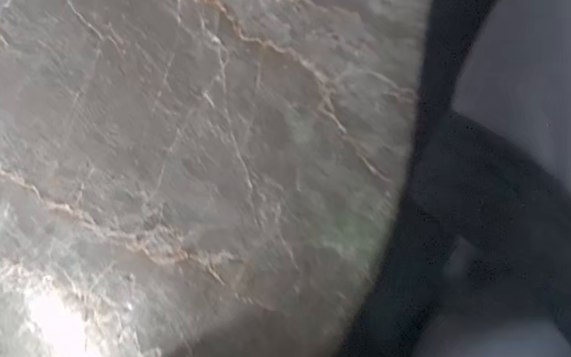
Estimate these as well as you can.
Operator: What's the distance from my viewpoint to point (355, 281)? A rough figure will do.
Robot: Around 13 centimetres.
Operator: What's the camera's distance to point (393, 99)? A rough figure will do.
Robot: The camera is 13 centimetres from point (393, 99).
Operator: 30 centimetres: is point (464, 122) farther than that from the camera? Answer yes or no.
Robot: no
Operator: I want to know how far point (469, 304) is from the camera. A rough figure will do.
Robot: Its depth is about 12 centimetres.
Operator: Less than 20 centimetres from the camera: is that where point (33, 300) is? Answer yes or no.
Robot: yes
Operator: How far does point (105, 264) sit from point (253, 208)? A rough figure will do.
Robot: ~4 centimetres
